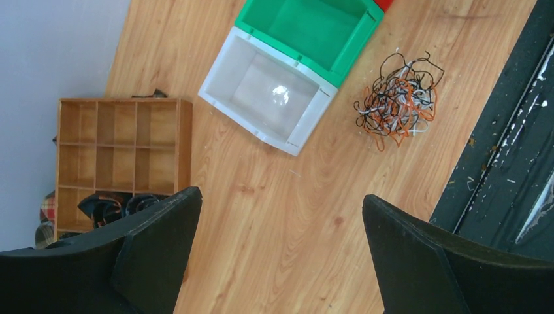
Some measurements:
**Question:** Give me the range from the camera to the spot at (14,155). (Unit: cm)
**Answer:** 53.6 centimetres from the camera.

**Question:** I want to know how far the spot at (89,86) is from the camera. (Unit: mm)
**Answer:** I'd say 607 millimetres.

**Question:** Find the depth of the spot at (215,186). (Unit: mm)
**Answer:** Roughly 531 millimetres.

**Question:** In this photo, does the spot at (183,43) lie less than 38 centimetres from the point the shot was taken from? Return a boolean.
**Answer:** False

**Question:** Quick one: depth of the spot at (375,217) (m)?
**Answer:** The depth is 0.125 metres.

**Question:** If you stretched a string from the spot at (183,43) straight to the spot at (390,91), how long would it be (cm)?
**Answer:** They're about 41.6 centimetres apart.

